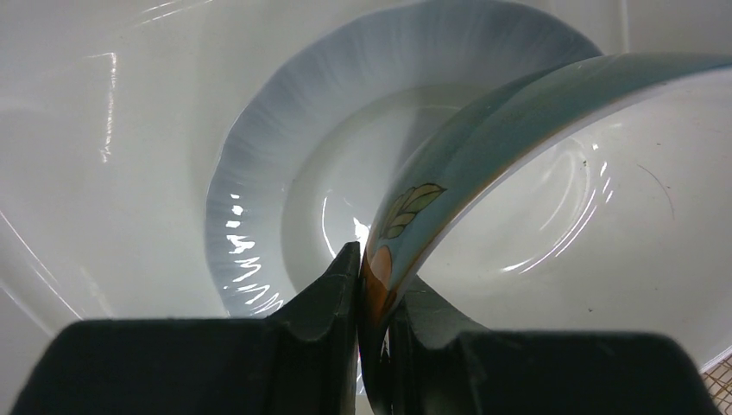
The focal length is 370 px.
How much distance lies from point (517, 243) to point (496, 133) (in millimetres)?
117

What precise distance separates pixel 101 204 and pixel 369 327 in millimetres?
164

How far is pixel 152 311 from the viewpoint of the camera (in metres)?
0.216

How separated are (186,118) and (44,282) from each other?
12.1 cm

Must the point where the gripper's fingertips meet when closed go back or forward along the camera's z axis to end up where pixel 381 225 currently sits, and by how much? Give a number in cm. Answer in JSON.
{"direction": "back", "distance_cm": 4.6}

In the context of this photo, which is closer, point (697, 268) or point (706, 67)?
point (706, 67)

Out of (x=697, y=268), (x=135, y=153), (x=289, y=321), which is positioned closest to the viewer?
(x=289, y=321)

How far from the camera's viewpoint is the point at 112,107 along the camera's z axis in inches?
6.46

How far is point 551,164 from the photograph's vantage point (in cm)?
16.8

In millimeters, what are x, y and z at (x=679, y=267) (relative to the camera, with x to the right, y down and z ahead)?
(128, 25, 153)

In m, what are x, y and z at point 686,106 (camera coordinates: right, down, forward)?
(0.105, -0.033, 0.123)

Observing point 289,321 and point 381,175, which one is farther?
point 381,175

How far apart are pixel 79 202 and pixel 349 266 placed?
15.2 cm

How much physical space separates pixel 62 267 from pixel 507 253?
0.233 m

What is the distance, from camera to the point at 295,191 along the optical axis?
0.190m

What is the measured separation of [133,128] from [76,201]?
0.050 metres

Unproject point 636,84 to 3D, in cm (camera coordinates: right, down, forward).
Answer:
(5.6, -2.6, 7.8)

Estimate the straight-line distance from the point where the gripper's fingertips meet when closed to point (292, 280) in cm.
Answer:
6.2

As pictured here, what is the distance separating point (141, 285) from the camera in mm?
207

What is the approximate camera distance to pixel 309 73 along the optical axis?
0.541 feet

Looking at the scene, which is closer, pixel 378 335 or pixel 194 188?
pixel 378 335

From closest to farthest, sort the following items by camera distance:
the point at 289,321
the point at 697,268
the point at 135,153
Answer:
the point at 289,321 → the point at 697,268 → the point at 135,153

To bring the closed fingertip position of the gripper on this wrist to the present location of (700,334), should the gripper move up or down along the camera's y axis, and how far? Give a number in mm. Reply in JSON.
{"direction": "down", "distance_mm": 32}

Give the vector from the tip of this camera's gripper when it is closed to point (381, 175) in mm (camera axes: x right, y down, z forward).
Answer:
(5, -36, 49)

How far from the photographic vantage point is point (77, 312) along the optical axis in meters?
0.207

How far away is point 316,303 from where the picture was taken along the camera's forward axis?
0.287 ft

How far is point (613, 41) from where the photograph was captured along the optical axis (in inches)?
7.37
